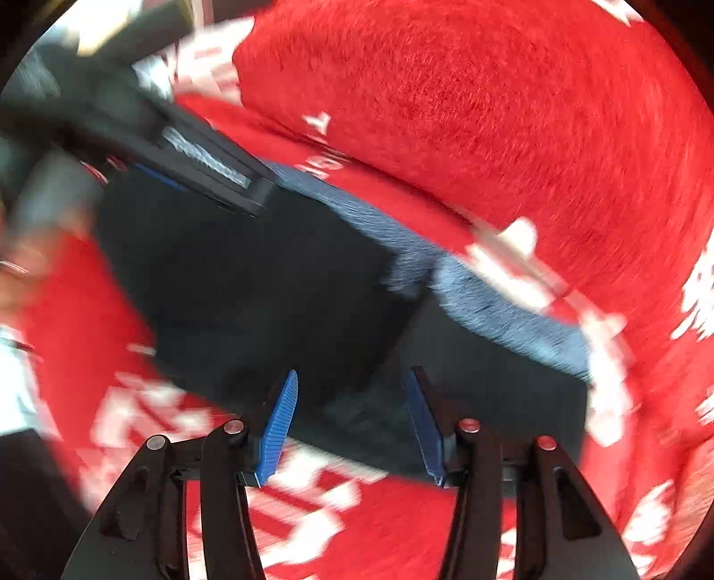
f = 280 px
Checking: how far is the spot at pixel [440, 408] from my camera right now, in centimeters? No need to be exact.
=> Close to 8 centimeters.
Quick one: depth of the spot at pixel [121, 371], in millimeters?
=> It's about 159 millimeters away.
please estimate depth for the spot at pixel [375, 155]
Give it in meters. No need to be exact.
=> 0.29 meters, roughly.
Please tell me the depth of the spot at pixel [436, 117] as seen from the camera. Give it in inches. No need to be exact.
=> I'd say 9 inches.
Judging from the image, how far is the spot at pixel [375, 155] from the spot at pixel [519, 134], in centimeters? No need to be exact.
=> Straight line: 17 centimeters.
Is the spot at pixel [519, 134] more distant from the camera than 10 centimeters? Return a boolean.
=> True
